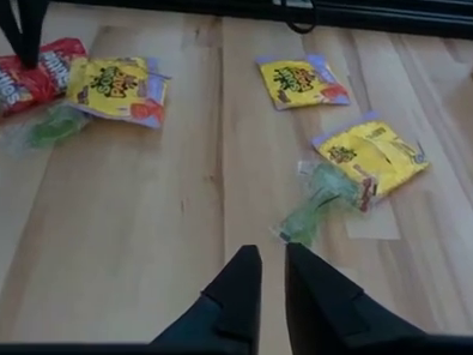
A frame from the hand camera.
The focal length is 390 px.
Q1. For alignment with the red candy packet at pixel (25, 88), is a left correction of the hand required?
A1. Yep

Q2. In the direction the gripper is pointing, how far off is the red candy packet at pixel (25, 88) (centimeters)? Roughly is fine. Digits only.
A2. 25

